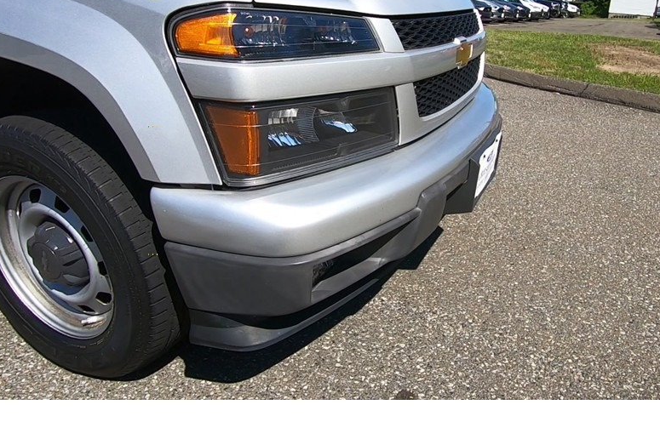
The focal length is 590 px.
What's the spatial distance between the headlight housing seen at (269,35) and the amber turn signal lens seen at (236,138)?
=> 0.194 metres
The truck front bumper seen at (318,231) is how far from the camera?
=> It's about 1.064 metres away.
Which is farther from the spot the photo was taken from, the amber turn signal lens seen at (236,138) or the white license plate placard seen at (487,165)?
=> The more distant is the white license plate placard.
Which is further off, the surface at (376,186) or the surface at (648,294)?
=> The surface at (648,294) sits farther back.
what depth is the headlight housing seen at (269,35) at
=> The headlight housing seen at (269,35) sits about 1.065 metres away.
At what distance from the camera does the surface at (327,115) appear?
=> Roughly 1.154 metres from the viewpoint.
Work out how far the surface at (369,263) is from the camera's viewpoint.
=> Somewhere near 1.214 metres.
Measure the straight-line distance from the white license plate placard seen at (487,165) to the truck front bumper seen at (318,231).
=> It's about 0.662 metres.
